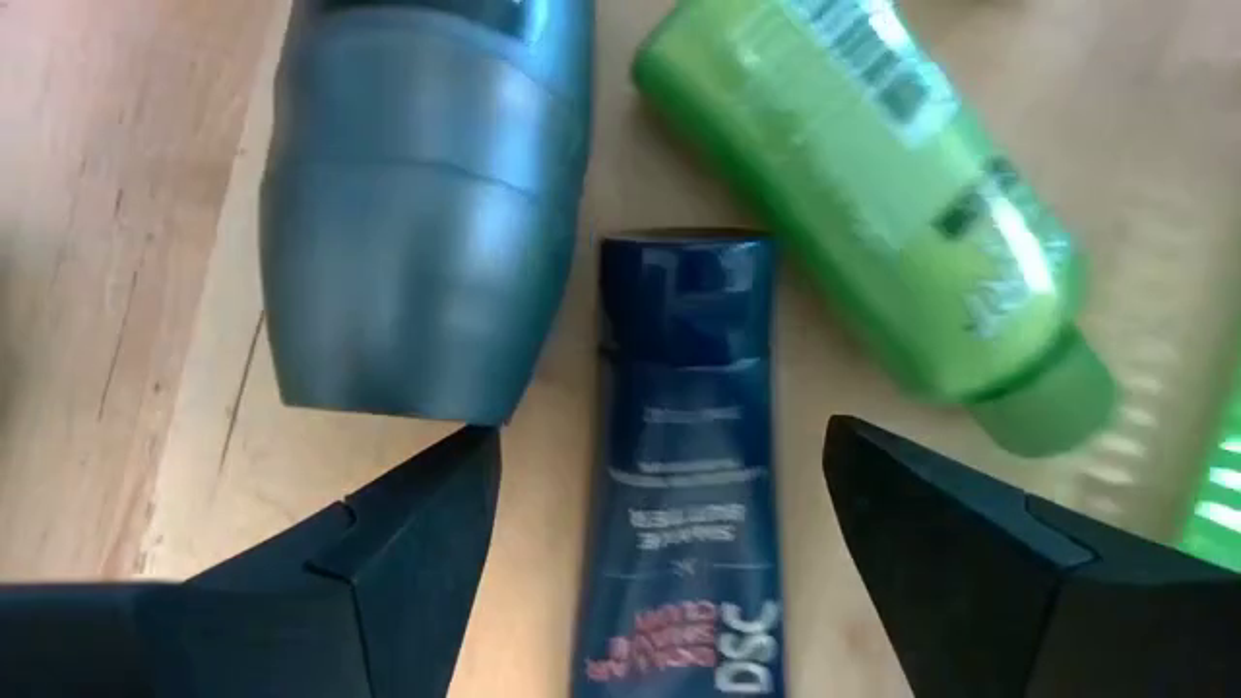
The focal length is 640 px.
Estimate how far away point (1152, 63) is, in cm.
12.6
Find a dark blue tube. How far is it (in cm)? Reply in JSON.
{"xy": [677, 483], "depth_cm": 10.4}
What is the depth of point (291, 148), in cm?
8.2
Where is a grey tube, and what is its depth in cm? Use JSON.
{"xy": [429, 214], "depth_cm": 7.9}
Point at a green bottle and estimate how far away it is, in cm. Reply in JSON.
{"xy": [875, 214], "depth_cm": 9.7}
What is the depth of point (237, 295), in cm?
11.9
